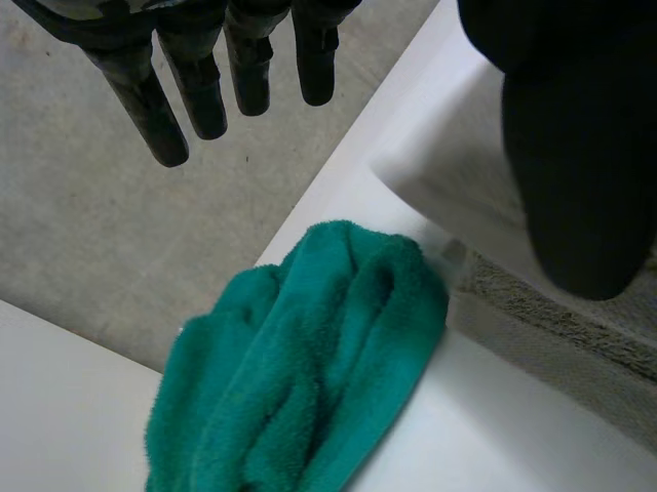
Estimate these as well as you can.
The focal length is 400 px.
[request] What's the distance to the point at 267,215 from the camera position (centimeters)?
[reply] 62.5 cm
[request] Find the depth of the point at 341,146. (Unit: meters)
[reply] 0.602 m
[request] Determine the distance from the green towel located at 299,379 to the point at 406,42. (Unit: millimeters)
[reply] 572 mm
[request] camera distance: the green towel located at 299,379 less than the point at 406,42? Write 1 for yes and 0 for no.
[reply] 1
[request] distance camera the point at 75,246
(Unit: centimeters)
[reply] 57.2 cm
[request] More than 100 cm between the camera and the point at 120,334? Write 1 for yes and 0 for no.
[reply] 0
